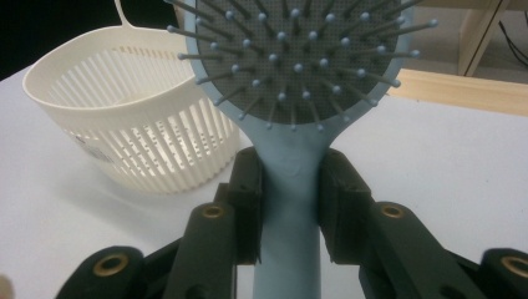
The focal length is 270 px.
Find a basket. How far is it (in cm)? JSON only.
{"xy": [125, 125], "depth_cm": 17.2}
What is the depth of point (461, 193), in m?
0.21
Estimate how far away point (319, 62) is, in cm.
7.7
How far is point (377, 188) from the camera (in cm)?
22.1
